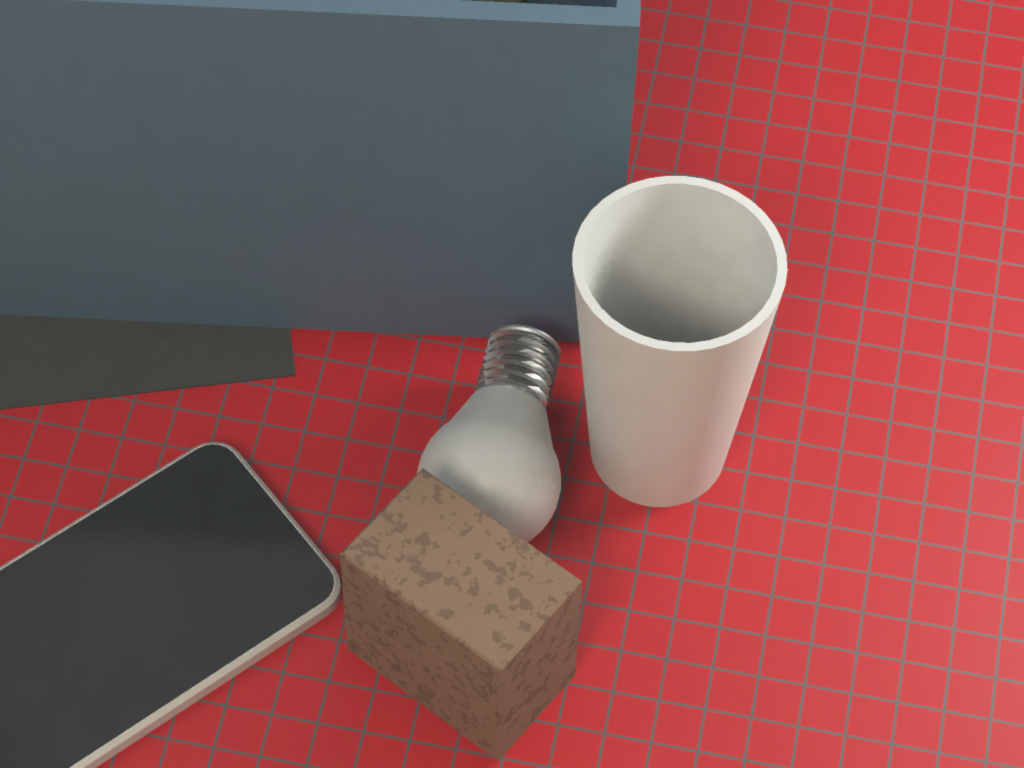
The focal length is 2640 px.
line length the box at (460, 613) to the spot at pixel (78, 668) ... 14 centimeters
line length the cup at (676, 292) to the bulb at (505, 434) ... 7 centimeters
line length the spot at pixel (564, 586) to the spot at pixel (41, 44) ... 23 centimeters
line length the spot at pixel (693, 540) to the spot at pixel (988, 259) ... 16 centimeters
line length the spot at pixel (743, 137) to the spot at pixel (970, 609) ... 21 centimeters
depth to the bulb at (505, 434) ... 85 centimeters
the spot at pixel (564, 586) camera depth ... 80 centimeters
